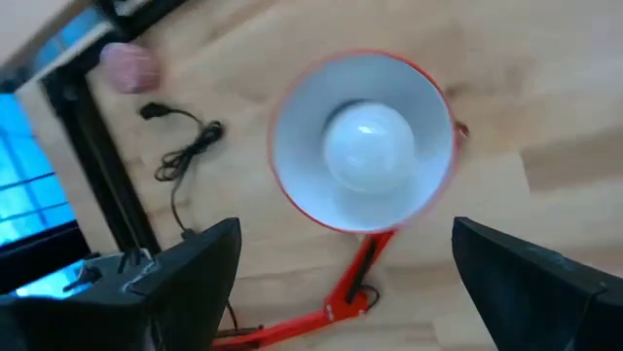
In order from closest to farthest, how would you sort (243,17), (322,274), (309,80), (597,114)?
(309,80)
(597,114)
(243,17)
(322,274)

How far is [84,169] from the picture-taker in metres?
0.515

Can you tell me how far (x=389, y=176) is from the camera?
200 millimetres

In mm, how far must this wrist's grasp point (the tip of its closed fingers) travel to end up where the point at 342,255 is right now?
292

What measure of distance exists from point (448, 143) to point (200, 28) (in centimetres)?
33.1

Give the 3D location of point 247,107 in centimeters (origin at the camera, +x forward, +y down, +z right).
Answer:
(38.5, -8.4, -8.4)

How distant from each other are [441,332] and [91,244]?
0.621 m

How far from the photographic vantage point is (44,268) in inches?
26.58

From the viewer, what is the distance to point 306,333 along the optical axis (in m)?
0.447

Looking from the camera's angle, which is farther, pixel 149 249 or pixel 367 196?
pixel 149 249

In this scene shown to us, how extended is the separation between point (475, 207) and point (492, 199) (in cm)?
1.7

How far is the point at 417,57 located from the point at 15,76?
0.693 m

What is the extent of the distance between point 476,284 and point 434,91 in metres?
0.135

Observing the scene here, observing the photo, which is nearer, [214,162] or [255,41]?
[255,41]

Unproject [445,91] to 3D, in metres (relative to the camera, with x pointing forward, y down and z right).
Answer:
(0.297, -0.081, 0.122)

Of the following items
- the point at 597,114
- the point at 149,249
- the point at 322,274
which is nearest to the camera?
the point at 597,114

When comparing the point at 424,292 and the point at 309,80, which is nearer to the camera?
the point at 309,80

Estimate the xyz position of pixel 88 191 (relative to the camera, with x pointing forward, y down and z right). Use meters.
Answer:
(0.553, 0.027, -0.406)

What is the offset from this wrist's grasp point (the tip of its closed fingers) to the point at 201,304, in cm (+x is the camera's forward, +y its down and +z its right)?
(-3.1, 1.3, -3.9)

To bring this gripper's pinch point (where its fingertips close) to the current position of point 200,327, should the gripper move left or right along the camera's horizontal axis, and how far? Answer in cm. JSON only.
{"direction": "left", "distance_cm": 4.0}

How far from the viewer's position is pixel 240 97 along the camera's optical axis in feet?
1.262

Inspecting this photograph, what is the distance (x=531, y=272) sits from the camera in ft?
0.230

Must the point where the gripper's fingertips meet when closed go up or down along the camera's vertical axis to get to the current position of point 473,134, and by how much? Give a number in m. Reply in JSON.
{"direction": "up", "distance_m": 0.059}

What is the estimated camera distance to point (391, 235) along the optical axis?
35.5 centimetres

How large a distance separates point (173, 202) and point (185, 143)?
0.101 m

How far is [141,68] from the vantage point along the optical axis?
0.405 m

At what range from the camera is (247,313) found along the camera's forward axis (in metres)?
0.482
